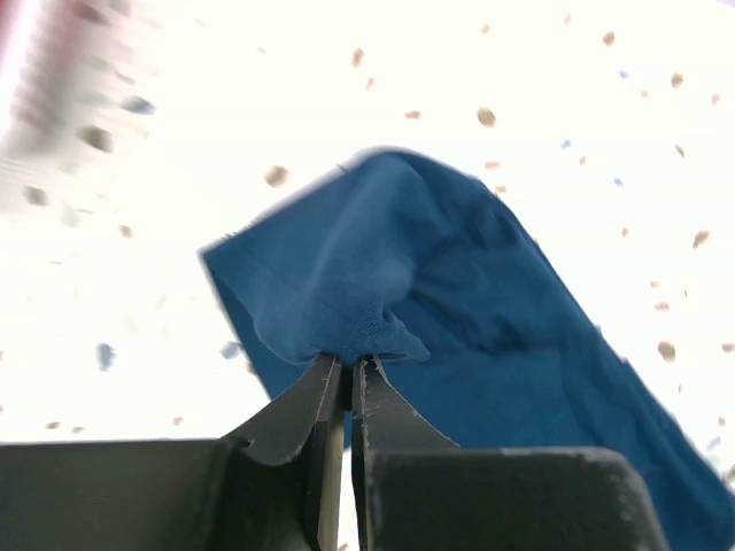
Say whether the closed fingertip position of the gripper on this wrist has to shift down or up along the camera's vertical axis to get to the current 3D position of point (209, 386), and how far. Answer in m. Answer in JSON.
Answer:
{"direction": "down", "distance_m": 0.056}

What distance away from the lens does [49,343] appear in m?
0.318

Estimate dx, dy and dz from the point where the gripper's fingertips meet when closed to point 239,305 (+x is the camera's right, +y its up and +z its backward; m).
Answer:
(-0.093, 0.005, -0.185)

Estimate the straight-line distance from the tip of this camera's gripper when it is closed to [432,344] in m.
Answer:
0.191

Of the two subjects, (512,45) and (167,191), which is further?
(512,45)

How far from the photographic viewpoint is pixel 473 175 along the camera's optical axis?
359mm

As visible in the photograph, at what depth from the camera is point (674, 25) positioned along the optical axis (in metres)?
0.382

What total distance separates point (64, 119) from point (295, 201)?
17.4 cm

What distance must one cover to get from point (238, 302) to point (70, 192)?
0.470 ft

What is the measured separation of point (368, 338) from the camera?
145 mm

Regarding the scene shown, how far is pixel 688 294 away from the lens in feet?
1.267

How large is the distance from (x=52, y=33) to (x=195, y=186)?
13.0 centimetres

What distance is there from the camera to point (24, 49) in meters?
0.220

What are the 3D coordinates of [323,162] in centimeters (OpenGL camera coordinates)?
(-4.0, 9.0, -34.3)

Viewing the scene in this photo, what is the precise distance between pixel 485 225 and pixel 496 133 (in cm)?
8.7

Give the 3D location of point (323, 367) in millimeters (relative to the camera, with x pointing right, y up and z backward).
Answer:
(-14, -23, -117)

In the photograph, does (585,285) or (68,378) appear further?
(585,285)

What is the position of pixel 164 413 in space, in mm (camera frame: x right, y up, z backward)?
(-156, -100, -329)

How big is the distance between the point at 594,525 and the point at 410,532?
0.012m

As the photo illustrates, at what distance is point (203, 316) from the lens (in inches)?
13.09

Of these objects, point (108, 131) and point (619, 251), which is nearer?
point (108, 131)

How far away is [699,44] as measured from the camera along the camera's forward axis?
38.5 centimetres

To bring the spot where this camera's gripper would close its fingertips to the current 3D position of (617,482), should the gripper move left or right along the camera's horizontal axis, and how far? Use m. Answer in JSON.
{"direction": "right", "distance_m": 0.026}

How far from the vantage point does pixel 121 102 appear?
32.3cm

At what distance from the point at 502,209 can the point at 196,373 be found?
0.259 meters
